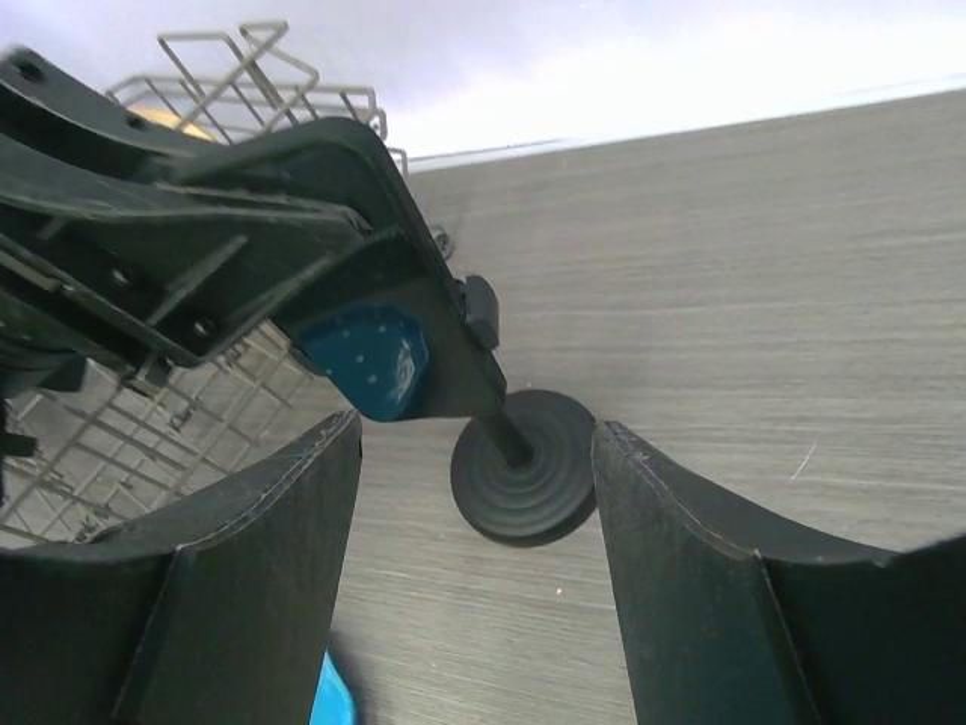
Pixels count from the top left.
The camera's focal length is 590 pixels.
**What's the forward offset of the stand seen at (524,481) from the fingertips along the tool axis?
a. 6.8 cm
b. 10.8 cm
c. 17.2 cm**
b

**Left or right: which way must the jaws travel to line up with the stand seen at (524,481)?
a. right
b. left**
a

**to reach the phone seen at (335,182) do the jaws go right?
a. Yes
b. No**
b

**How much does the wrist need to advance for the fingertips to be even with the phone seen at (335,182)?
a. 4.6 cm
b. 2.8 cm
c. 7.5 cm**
c

